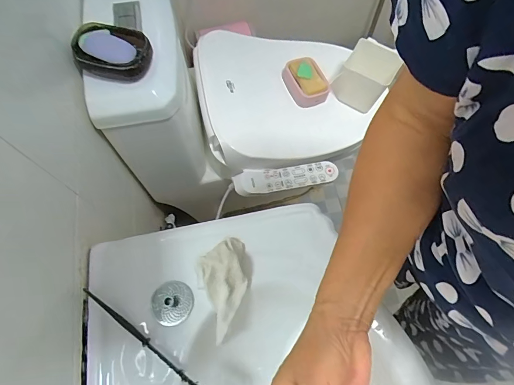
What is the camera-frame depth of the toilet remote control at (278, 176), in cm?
78.8
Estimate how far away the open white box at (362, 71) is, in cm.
81.9
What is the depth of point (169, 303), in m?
0.433
